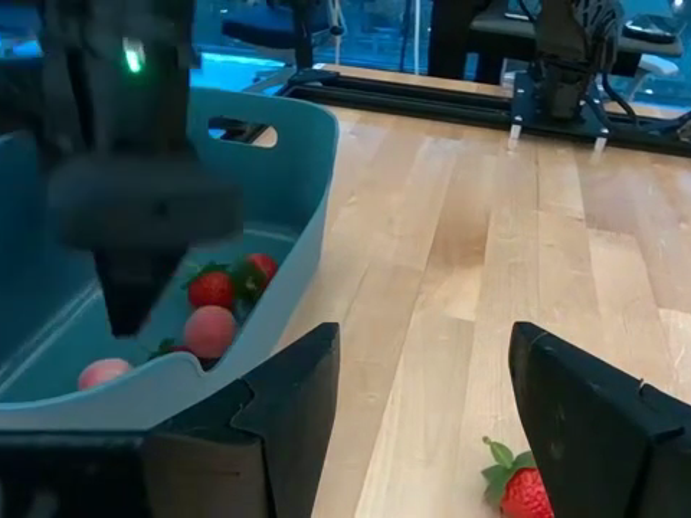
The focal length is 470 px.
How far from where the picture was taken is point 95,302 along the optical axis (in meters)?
0.35

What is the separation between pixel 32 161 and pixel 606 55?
0.58 m

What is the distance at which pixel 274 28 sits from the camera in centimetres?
231.2

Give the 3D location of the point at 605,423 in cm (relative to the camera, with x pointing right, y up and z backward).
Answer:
(3.7, -2.4, -6.3)

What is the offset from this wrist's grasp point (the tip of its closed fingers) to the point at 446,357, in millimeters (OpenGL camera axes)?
(50, -48, -207)

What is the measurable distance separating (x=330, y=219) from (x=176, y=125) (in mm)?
234

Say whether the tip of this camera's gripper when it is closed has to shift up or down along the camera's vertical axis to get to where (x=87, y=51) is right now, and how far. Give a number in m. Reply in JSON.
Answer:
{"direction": "up", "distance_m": 0.102}

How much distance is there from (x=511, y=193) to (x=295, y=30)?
6.331 feet

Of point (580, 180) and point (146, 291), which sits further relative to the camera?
point (580, 180)

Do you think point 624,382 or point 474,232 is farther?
point 474,232

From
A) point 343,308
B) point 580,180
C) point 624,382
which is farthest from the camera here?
point 580,180

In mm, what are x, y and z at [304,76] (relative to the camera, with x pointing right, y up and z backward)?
(-59, 270, -700)

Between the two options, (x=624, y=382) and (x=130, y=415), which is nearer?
(x=624, y=382)

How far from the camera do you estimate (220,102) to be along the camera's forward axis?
37.4cm

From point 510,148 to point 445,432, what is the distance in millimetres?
405

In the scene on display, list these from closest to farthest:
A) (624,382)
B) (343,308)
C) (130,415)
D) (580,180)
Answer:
(624,382) < (130,415) < (343,308) < (580,180)

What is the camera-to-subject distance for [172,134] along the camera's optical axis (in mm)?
219

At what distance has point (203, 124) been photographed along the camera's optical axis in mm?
390

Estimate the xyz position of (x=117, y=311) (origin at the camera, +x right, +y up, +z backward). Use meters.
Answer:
(-0.112, -0.026, -0.239)

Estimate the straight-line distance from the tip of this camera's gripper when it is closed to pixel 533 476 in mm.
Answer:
161

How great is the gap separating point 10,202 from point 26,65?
0.14 meters

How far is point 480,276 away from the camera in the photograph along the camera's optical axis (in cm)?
38.0

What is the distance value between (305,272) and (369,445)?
0.425ft

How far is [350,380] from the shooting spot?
303 mm

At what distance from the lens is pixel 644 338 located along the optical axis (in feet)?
1.06

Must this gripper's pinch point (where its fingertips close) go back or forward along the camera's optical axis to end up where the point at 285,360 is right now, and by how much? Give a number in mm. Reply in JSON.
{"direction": "back", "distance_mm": 23}

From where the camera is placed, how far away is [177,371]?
0.614 ft
